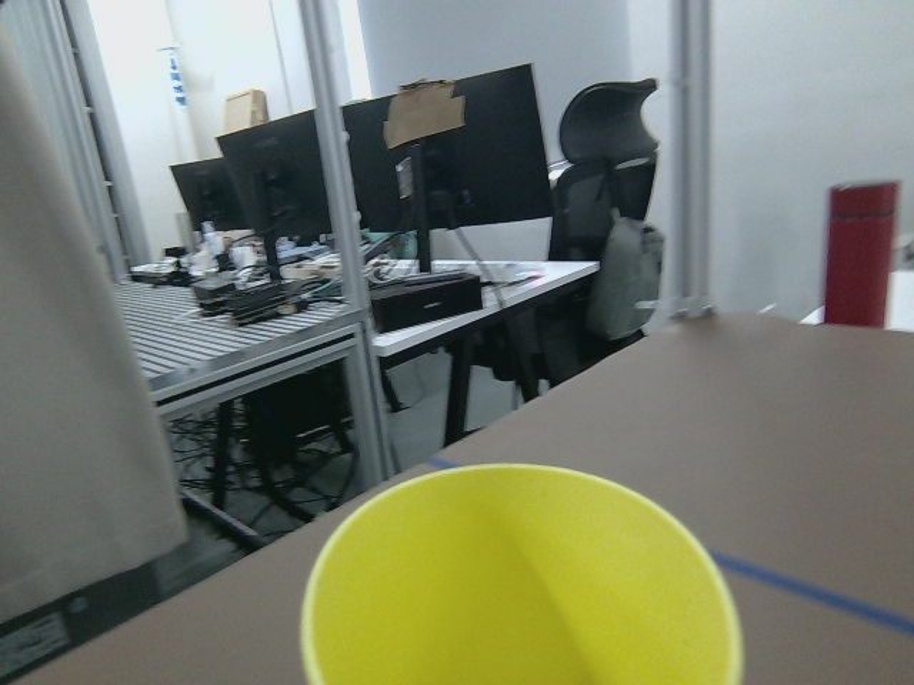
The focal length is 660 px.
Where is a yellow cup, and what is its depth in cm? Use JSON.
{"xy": [443, 550], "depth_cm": 14.1}
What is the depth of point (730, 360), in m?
0.589
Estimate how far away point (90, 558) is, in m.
0.879
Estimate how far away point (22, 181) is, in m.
0.775
